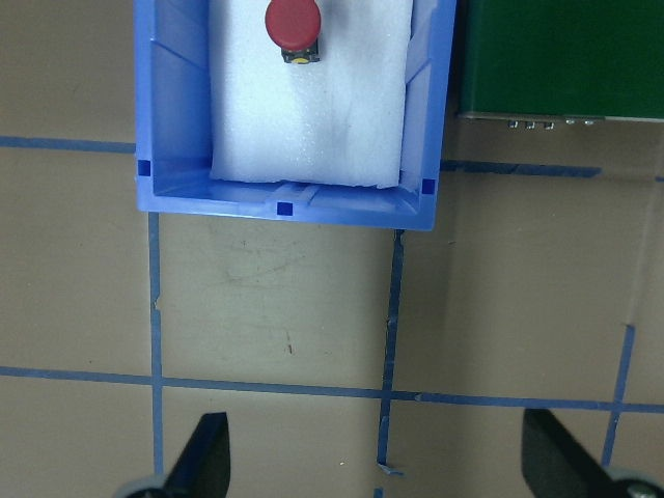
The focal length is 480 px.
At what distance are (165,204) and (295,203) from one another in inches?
3.47

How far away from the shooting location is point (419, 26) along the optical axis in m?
0.361

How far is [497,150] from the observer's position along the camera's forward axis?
1.475 feet

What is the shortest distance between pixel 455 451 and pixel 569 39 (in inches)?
15.94

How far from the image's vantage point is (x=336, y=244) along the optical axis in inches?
18.48

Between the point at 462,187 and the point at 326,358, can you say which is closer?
the point at 462,187

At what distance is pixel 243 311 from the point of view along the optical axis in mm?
485

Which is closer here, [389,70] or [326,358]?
[389,70]

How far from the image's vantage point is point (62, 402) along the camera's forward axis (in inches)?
20.04

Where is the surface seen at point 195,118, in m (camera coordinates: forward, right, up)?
(0.389, -0.112, 0.107)

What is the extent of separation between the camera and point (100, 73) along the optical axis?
1.449ft

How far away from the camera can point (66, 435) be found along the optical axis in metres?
0.517

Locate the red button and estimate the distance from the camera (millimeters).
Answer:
(292, 22), 325 millimeters

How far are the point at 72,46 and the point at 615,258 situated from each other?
0.550 meters

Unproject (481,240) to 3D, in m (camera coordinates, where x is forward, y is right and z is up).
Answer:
(0.467, 0.143, 0.010)

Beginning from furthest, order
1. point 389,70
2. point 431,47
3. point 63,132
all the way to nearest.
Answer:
point 63,132 > point 389,70 > point 431,47

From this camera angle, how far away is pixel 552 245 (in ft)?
1.532

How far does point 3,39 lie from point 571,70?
0.491m
